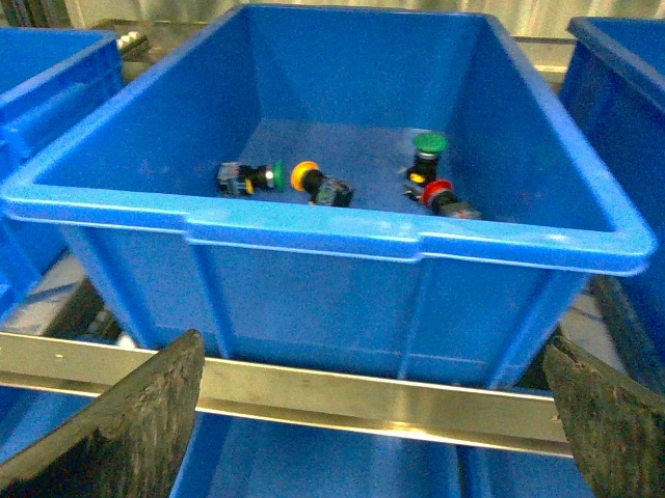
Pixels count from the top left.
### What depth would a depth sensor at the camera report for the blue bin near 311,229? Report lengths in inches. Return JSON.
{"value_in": 8.0}

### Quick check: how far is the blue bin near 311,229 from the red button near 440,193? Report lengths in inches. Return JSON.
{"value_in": 12.0}

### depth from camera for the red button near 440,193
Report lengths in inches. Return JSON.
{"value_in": 18.6}

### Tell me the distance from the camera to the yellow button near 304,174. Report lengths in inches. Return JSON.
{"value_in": 20.0}

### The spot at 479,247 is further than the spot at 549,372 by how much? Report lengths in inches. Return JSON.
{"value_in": 4.1}

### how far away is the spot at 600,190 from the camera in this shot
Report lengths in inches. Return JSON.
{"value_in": 9.3}

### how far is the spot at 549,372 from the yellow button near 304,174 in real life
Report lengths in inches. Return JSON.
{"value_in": 17.2}

